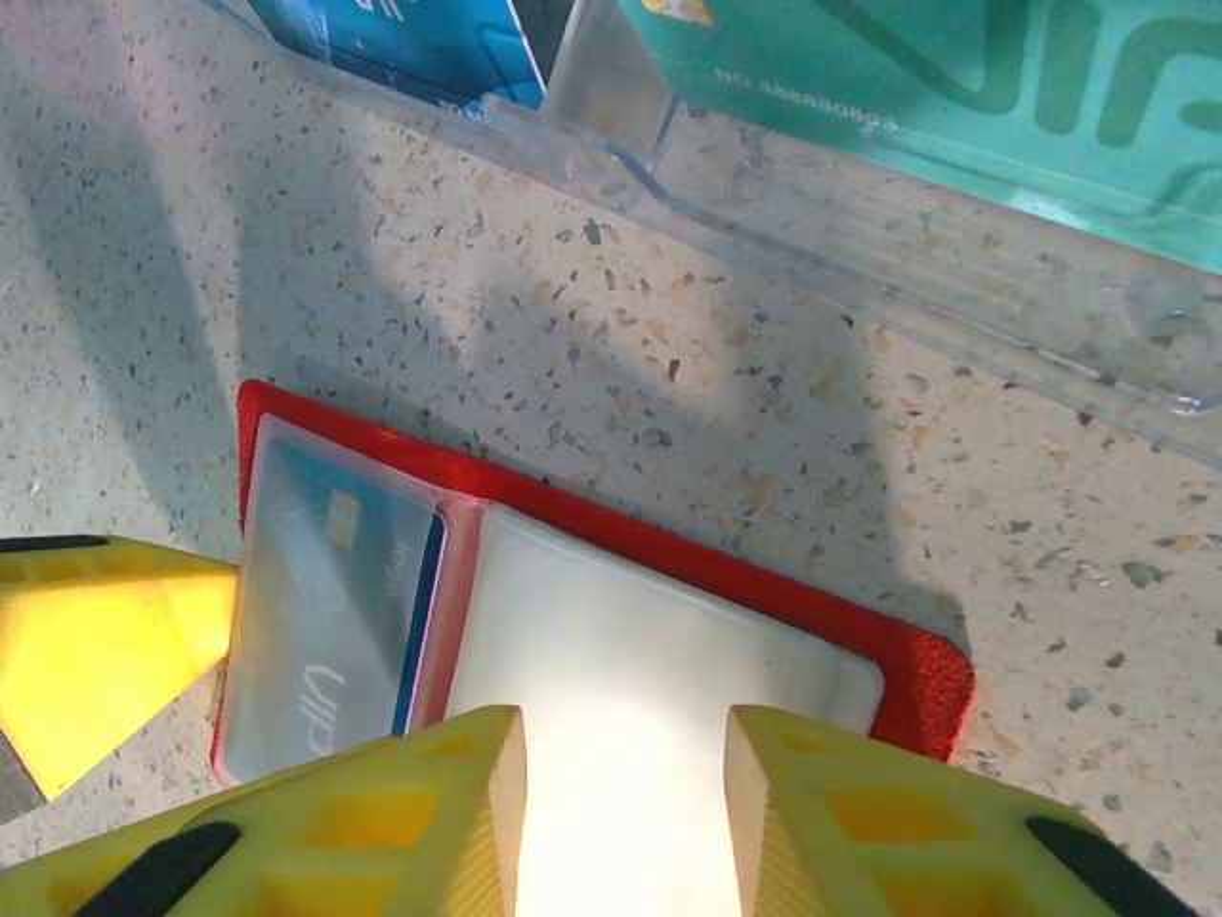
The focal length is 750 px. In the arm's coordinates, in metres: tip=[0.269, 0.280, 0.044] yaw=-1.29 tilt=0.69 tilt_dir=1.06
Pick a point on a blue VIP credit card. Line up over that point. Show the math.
Blue VIP credit card: pixel (346, 539)
Where the gripper would land: (718, 684)
Offset right in the image ≈ -0.080 m
Offset up in the image ≈ 0.021 m
Image right, in the arm's axes = (cos(yaw), sin(yaw)) = (cos(-1.29), sin(-1.29)) = (0.277, -0.961)
Image up, in the arm's axes = (-sin(yaw), cos(yaw)) = (0.961, 0.277)
Move = offset right × image right + offset up × image up = -0.080 × (0.277, -0.961) + 0.021 × (0.961, 0.277) = (-0.002, 0.083) m
Goal = tip + move = (0.269, 0.280) + (-0.002, 0.083) = (0.267, 0.363) m
Length of the move = √((-0.002)² + 0.083²) = 0.083 m
Already lined up (within 0.02 m)? 0.083 ≥ 0.02, so no
